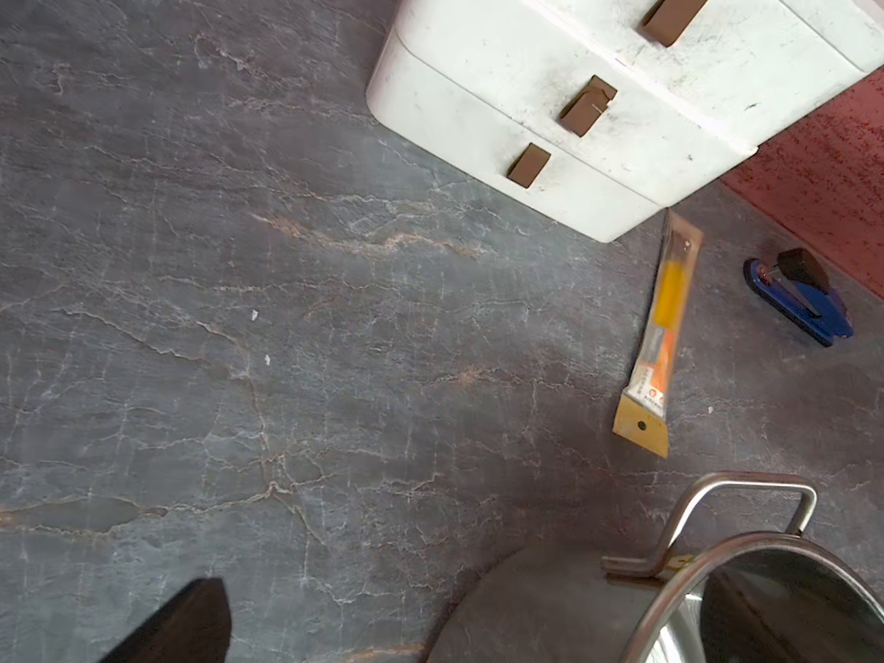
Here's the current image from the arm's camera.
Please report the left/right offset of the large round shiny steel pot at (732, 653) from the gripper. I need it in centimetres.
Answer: 4.7 centimetres right.
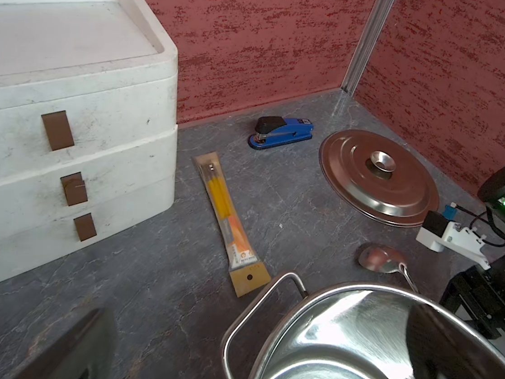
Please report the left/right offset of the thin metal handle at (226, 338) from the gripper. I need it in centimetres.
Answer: 2.6 centimetres left.
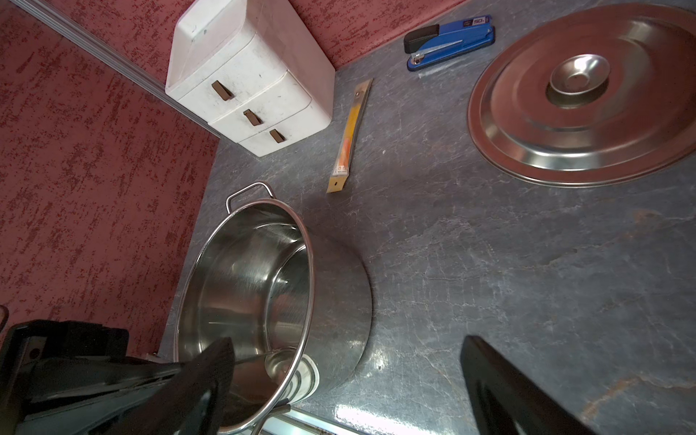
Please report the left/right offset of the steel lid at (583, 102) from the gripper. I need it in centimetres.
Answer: 30.4 centimetres right.
